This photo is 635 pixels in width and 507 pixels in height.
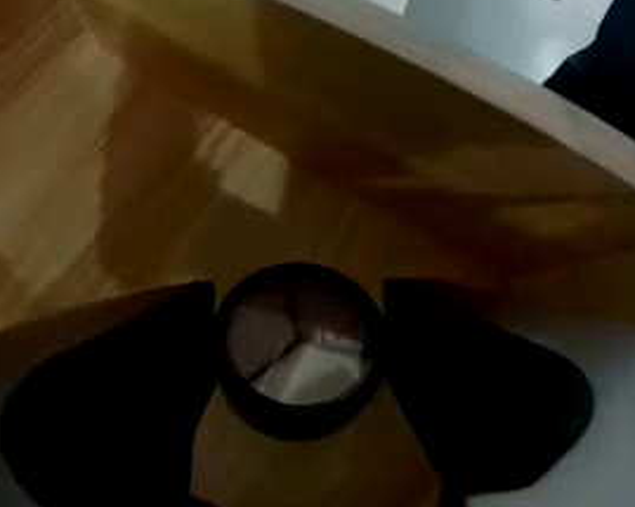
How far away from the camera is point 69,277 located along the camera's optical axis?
152mm

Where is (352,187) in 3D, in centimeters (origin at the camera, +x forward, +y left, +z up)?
(16.5, -1.7, 3.0)

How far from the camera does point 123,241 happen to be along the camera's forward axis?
0.157m

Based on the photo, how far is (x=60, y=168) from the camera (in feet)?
0.508

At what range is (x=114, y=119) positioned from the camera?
0.161 m

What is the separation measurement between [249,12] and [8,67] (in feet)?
0.463

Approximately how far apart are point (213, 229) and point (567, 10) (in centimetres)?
138.4

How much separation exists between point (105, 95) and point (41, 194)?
63 mm

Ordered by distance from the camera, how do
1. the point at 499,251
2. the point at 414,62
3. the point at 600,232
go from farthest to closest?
the point at 499,251 → the point at 600,232 → the point at 414,62

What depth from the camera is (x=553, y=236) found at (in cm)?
11.9

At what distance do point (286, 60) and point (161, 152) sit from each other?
0.097 metres

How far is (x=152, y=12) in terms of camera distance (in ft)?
0.348

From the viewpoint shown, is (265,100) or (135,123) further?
(135,123)

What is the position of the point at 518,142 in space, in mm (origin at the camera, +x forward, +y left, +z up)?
(84, -52, 25)

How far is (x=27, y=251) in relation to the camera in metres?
0.149

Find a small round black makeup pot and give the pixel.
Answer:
(300, 380)

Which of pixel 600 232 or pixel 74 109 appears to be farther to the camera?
pixel 74 109

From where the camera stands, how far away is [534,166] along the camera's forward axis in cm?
8.9
